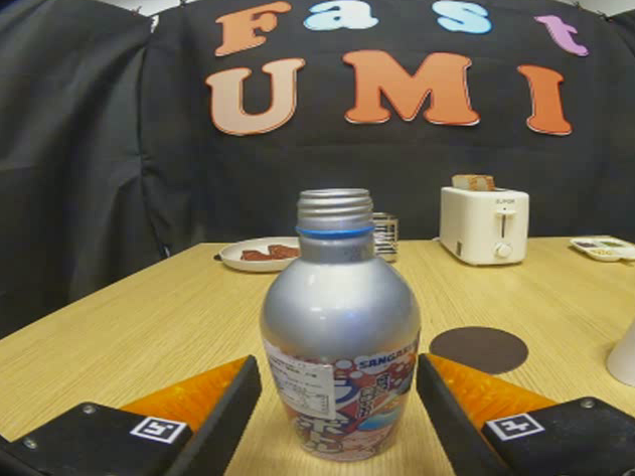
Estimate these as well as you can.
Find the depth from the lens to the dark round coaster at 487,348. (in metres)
around 0.284 m
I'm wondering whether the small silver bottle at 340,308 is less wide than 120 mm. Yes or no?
yes
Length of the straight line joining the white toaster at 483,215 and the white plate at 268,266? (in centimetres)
around 37.3 cm
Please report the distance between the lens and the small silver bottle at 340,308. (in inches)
around 4.7 in
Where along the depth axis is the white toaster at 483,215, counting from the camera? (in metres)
around 0.496 m
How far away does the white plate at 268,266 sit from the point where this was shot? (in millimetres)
around 551 mm
